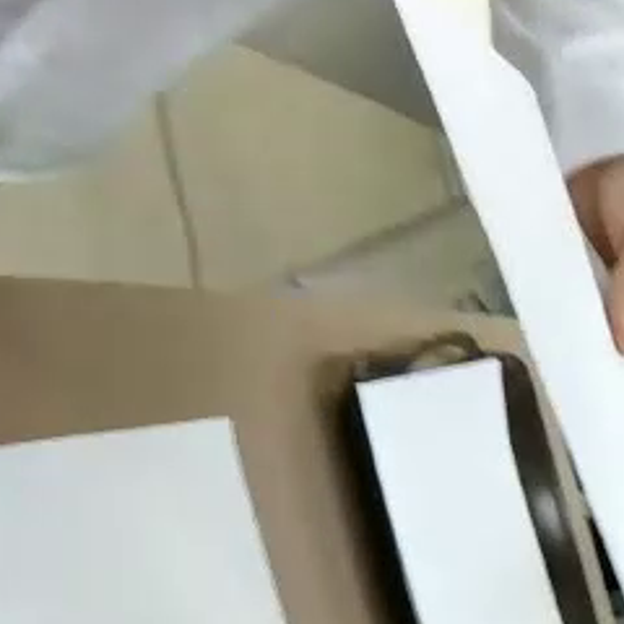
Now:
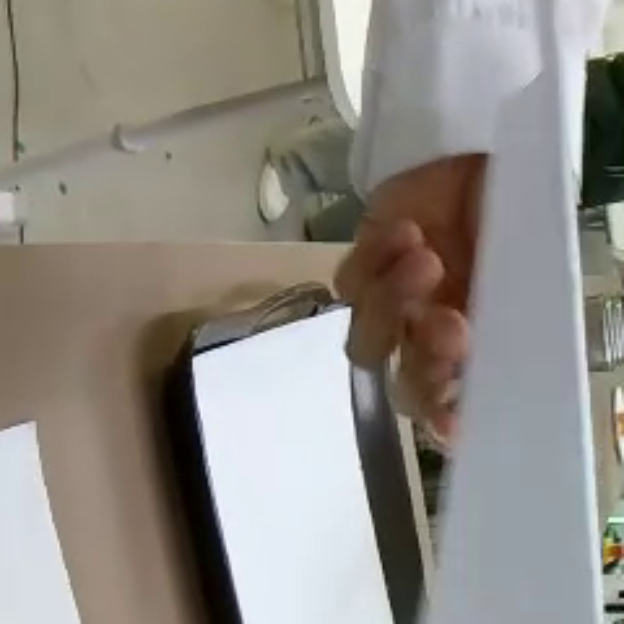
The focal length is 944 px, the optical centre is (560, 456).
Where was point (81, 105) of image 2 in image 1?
[258, 262]
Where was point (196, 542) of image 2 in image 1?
[370, 533]
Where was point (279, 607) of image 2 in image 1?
[451, 602]
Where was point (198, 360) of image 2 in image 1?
[363, 386]
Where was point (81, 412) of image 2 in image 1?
[266, 417]
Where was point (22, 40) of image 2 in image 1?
[194, 207]
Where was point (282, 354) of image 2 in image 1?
[438, 394]
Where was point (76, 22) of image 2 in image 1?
[242, 188]
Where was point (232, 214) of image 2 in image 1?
hidden
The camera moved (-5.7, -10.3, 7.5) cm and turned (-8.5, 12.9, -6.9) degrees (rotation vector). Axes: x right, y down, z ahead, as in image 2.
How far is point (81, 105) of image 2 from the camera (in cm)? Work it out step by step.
In image 1: (258, 262)
Lens distortion: too large to triangulate
Depth ≈ 157.9 cm
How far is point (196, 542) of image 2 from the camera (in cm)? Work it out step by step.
In image 1: (370, 533)
Lens distortion: too large to triangulate
Depth ≈ 47.1 cm
